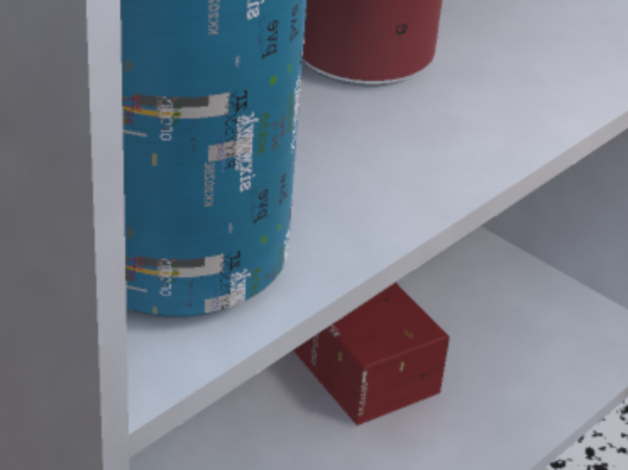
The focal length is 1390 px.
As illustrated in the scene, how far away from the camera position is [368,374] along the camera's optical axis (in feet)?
2.00

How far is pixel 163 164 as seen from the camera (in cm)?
36.4

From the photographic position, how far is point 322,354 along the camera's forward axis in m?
0.64

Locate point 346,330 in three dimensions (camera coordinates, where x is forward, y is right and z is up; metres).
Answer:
(0.622, 0.014, -0.043)

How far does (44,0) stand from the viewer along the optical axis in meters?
0.29

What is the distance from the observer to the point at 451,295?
27.72 inches

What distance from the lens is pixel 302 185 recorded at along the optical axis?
46.1 cm

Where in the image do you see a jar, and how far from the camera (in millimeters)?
(210, 46), 344 millimeters

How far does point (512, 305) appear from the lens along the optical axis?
0.70 metres

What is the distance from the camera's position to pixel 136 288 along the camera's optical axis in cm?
39.1
